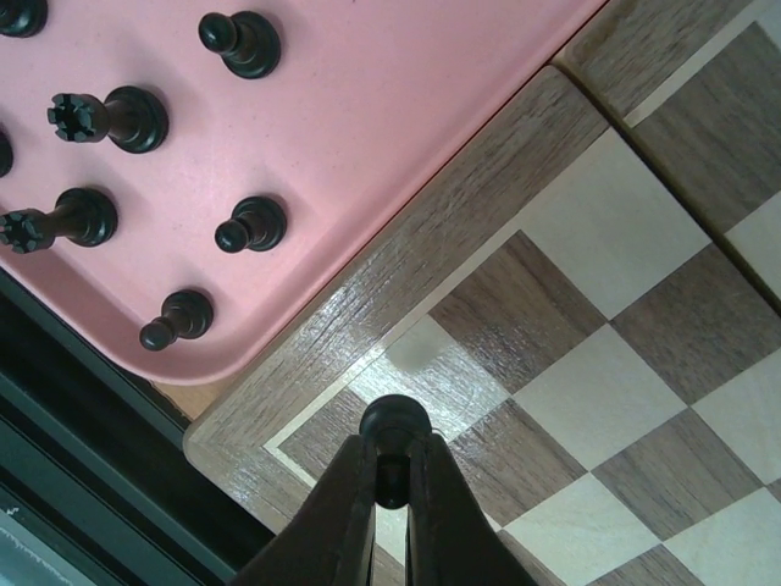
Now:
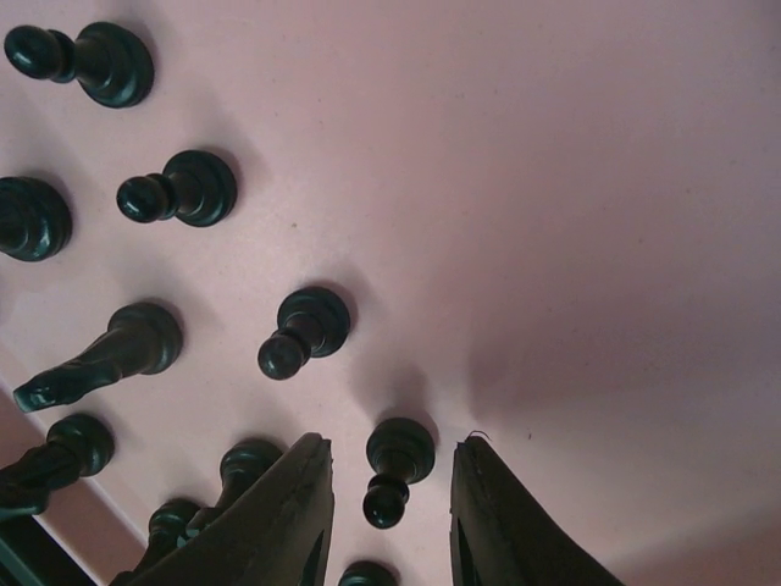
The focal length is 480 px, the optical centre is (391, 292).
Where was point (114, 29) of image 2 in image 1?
out of view
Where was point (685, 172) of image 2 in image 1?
out of view
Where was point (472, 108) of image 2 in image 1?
out of view
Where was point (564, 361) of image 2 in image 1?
out of view
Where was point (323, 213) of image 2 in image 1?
out of view
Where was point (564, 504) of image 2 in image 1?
[398, 62]
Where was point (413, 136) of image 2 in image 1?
out of view
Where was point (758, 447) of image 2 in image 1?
out of view
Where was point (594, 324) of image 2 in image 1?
out of view
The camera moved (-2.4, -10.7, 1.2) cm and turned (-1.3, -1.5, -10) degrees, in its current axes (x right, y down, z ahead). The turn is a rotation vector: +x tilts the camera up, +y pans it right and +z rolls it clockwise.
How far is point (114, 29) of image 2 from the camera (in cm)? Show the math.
Match in image 1: out of view, so can't triangulate
Estimated depth ≈ 9.2 cm
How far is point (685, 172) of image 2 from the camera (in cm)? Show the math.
Match in image 1: out of view, so can't triangulate
Estimated depth ≈ 8.2 cm
